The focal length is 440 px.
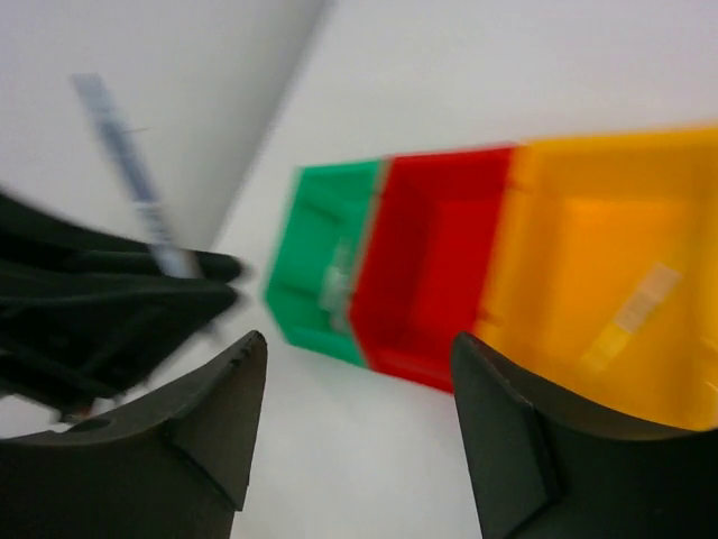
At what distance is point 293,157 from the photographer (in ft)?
2.010

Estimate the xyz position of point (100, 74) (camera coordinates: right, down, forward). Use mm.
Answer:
(-358, -268, 592)

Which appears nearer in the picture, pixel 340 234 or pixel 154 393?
pixel 154 393

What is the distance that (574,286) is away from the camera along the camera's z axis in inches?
12.45

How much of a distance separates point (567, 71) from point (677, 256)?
0.620ft

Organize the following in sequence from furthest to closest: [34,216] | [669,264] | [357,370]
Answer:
[357,370] → [669,264] → [34,216]

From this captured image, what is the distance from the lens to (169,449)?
7.3cm

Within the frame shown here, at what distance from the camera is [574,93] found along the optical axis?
36.4 cm

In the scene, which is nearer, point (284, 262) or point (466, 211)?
point (466, 211)

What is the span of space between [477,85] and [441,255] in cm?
17.8

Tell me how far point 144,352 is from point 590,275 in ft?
0.941

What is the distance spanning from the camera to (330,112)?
58.4 cm

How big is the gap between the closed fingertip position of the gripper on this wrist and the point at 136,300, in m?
0.103

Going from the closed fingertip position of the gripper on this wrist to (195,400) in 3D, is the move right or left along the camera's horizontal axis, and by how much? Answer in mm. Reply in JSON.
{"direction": "left", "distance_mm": 32}

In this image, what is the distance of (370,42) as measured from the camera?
574 mm

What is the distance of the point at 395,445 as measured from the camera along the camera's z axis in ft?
1.247

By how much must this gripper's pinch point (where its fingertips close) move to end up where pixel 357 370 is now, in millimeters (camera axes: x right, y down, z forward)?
(-5, 72, 283)

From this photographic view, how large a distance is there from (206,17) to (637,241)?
64.9 centimetres

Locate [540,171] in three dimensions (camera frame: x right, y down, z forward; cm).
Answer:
(11.7, -6.7, 29.2)

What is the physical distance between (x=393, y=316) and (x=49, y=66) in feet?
1.796

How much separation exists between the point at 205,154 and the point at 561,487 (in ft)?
2.452

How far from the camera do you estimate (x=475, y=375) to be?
0.383 ft

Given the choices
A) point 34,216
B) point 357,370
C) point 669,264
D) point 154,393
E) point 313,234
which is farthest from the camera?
point 313,234

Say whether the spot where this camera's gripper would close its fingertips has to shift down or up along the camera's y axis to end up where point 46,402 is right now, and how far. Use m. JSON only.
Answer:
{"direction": "down", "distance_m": 0.036}

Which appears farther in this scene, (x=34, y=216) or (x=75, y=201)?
(x=75, y=201)

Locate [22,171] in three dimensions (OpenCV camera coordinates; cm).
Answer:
(-45.5, -13.5, 58.0)

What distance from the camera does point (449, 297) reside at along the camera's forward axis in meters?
0.384
